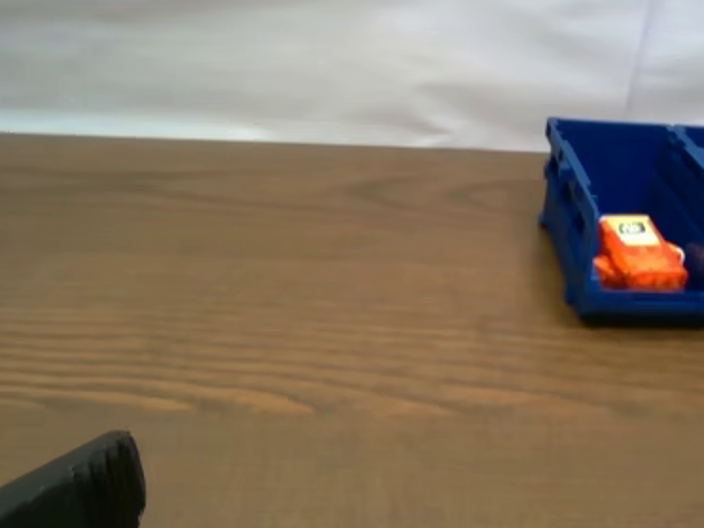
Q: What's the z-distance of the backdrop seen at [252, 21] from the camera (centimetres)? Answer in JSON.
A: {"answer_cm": 55.1}
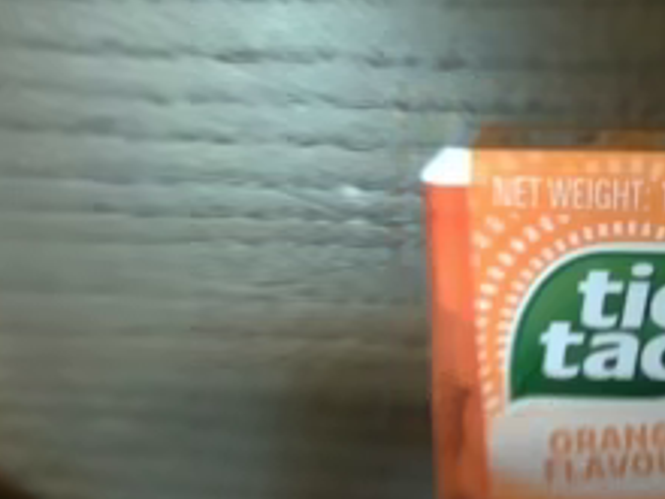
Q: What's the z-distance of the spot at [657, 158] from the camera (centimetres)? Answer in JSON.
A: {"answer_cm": 8.1}
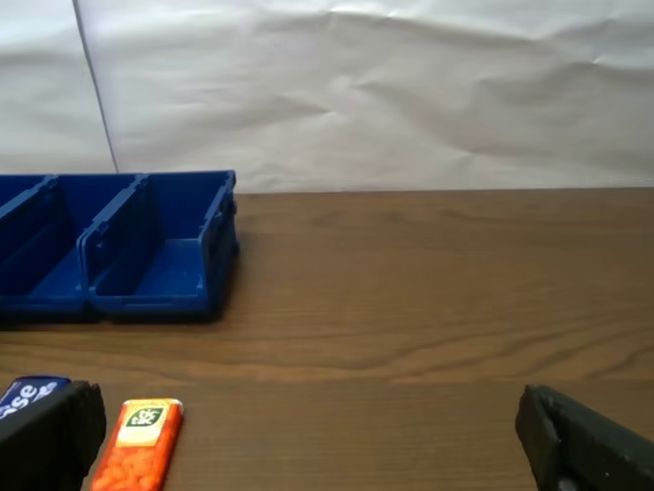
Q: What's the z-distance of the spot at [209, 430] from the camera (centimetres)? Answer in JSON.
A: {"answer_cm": 28.2}
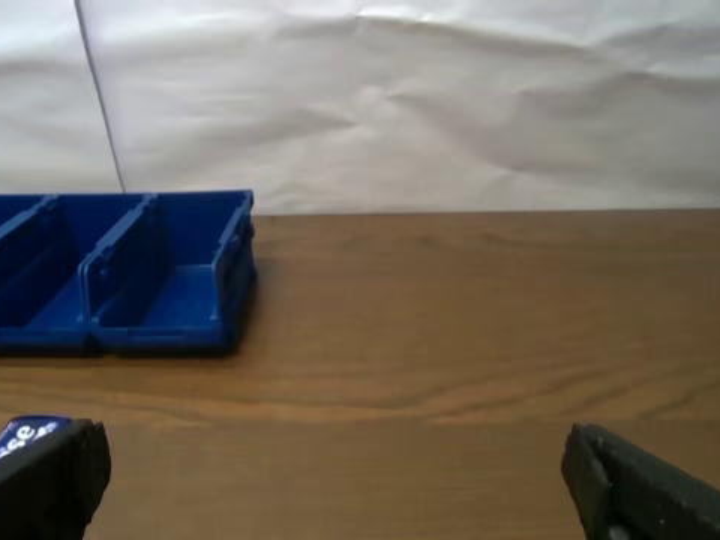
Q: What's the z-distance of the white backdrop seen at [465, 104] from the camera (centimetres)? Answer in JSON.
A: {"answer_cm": 53.0}
